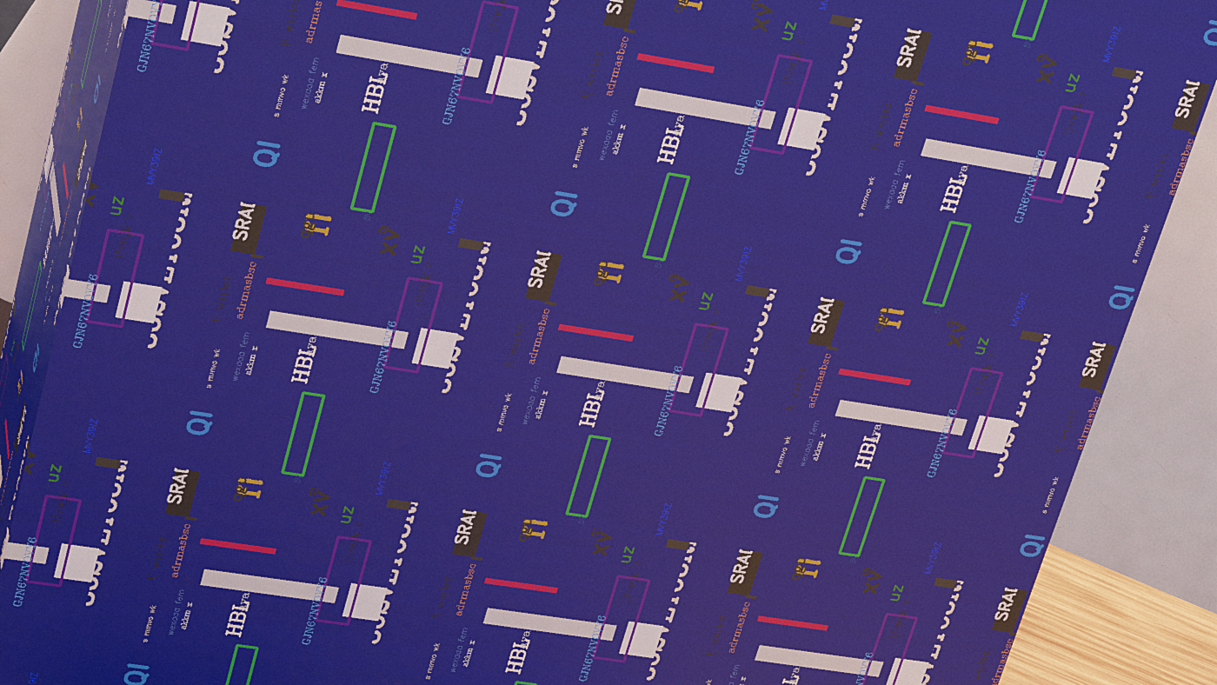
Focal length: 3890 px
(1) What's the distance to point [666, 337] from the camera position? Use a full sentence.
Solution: In camera coordinates, point [666, 337] has a depth of 0.724 m.
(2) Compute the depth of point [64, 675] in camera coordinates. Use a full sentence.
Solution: Looking through the camera, point [64, 675] is about 0.735 m away.
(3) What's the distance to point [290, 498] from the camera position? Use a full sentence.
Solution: The camera depth at point [290, 498] is 0.726 m.
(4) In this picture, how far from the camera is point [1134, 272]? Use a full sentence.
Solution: The distance from the camera to point [1134, 272] is 0.735 m.
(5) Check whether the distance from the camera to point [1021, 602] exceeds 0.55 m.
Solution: yes
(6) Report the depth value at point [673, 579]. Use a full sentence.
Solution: The estimated depth of point [673, 579] from the camera is 0.749 m.
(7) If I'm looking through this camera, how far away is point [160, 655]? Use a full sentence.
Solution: The camera sees point [160, 655] at a depth of 0.737 m.
